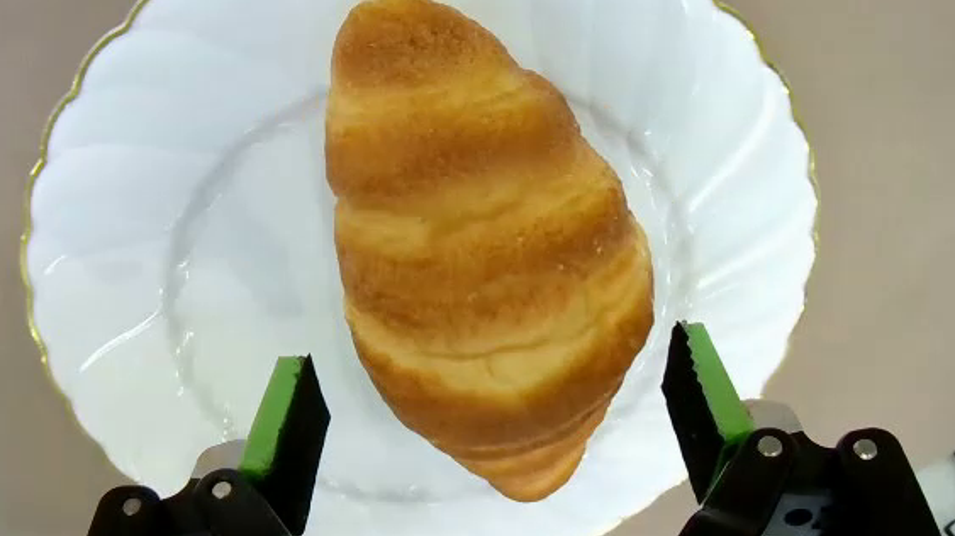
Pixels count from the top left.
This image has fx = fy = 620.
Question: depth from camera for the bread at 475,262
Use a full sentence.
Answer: Looking through the camera, the bread at 475,262 is about 11.0 cm away.

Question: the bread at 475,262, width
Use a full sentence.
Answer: The real-world width of the bread at 475,262 is close to 6.4 cm.

